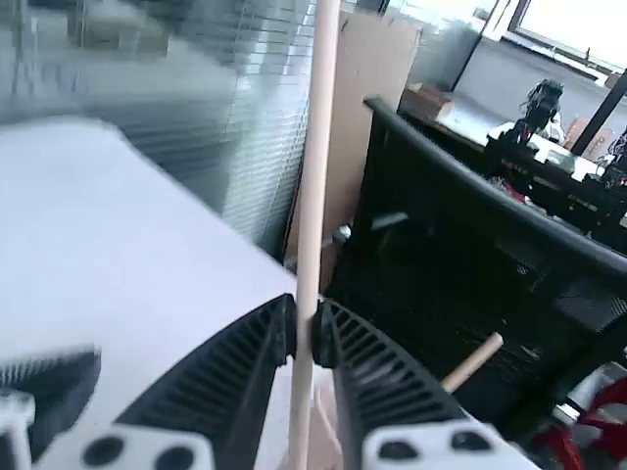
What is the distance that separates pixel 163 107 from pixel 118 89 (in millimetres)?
86

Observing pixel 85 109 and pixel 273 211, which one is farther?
pixel 273 211

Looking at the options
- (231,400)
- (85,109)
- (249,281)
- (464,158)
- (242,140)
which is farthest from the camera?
(464,158)

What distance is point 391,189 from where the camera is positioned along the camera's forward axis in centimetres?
67.1

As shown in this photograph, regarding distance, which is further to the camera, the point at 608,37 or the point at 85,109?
the point at 608,37

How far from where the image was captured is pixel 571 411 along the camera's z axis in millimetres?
694

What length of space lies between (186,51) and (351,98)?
46.8 centimetres

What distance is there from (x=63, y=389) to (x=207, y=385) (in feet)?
0.650

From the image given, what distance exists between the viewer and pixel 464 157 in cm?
139.0

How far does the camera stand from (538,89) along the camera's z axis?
1.036m

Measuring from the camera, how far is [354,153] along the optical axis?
1.271 metres

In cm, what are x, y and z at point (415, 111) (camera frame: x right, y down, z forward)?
(29.7, -39.7, 141.4)

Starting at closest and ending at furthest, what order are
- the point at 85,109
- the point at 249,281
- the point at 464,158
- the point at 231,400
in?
1. the point at 231,400
2. the point at 249,281
3. the point at 85,109
4. the point at 464,158

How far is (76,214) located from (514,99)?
66.24 inches

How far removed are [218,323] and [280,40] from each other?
690 mm

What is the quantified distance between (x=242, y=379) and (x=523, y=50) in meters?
1.889

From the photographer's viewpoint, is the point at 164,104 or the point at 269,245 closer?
the point at 164,104

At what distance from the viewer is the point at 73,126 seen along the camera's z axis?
67.0 centimetres

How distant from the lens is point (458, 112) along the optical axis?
62.34 inches

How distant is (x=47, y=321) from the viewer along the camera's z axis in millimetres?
392

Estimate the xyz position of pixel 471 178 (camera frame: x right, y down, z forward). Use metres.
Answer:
(0.176, -0.067, 0.524)

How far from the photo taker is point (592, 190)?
0.995m

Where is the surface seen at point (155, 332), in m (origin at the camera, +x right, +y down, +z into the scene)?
(-0.159, 0.092, 0.420)
